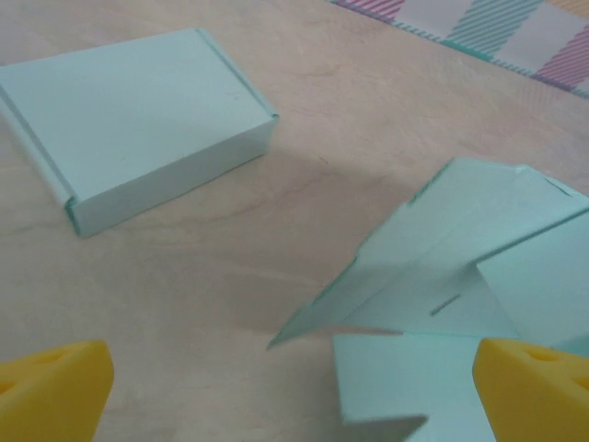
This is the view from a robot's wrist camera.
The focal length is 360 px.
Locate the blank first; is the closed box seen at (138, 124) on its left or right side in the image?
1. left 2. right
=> 1
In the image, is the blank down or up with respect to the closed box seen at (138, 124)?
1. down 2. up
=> 1
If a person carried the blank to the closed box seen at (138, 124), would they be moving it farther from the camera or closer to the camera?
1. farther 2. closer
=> 1
